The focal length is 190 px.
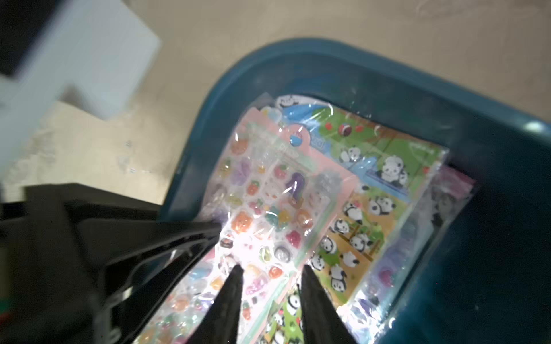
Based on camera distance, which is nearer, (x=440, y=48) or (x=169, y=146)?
(x=440, y=48)

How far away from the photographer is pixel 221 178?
0.12m

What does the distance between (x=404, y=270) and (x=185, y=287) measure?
147 mm

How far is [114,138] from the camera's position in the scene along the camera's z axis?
193 millimetres

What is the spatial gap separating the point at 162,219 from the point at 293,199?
0.250 feet

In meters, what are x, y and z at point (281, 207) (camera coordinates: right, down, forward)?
(0.006, 0.023, 0.128)

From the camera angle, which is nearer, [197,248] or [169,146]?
[197,248]

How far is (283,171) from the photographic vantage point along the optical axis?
0.12m

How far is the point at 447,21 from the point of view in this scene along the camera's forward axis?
12.1cm

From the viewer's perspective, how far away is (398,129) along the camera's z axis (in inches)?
4.37

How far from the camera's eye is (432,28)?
12.3 cm

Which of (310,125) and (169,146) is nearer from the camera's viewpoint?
(310,125)

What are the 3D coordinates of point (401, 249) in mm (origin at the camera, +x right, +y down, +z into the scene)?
(78, 44, 117)

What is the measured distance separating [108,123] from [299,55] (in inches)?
8.06

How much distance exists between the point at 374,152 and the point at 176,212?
120 mm

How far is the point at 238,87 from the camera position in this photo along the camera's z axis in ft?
0.32

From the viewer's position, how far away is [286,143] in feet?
0.39

